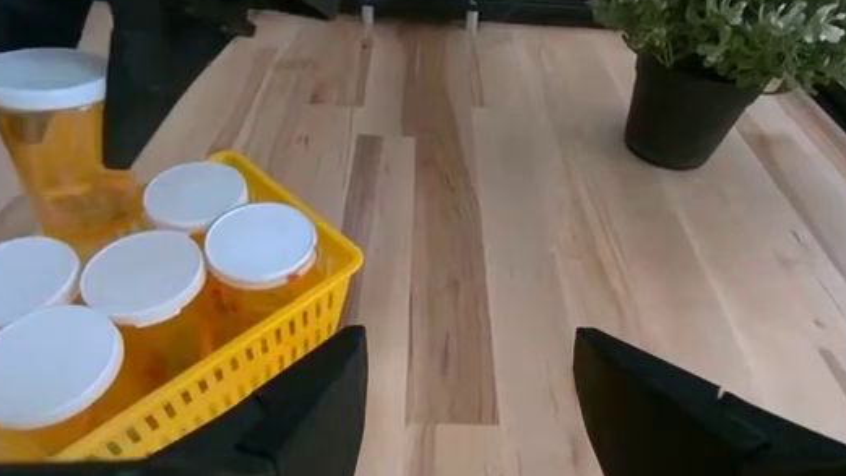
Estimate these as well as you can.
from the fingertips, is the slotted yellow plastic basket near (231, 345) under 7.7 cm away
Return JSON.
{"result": false}
